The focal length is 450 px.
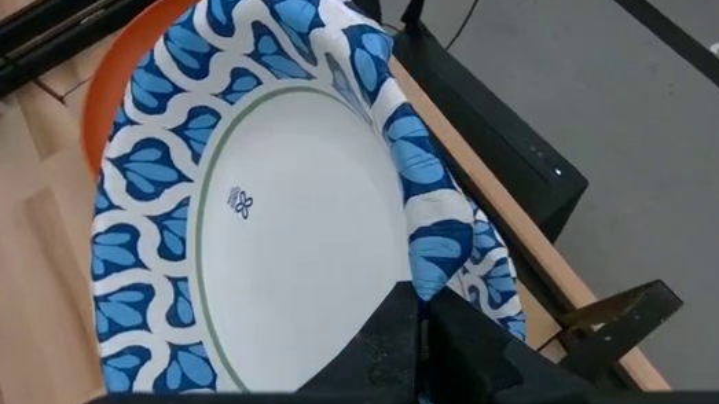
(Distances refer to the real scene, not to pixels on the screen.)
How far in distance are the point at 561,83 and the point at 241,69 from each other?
1377 mm

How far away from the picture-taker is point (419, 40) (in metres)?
0.863

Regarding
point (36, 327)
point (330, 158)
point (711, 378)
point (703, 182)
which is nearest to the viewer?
point (330, 158)

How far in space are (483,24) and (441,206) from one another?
5.039ft

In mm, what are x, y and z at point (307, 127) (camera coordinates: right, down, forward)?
(-17, -25, 150)

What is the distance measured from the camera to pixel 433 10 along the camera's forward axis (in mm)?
1516

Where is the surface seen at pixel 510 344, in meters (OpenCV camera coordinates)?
(0.025, 0.023, 0.070)

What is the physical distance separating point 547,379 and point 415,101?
0.343 metres

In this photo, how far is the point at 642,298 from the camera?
144 mm

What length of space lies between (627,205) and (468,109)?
654mm

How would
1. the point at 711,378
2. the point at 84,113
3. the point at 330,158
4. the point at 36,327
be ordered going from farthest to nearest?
the point at 711,378
the point at 36,327
the point at 84,113
the point at 330,158

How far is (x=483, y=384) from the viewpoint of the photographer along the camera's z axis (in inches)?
2.38

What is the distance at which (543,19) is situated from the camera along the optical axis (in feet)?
4.689

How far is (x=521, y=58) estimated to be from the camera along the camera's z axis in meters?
1.386

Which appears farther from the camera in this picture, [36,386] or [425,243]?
[36,386]

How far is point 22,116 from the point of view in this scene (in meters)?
0.473

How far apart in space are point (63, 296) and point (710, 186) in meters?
1.414

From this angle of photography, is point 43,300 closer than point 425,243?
No

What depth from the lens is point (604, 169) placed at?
1205mm

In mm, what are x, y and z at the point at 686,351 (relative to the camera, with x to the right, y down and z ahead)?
(780, 355, 1001)

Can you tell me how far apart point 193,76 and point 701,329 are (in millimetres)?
1278

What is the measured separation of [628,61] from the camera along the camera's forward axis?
4.337ft

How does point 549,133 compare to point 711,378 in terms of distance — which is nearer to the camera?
point 711,378
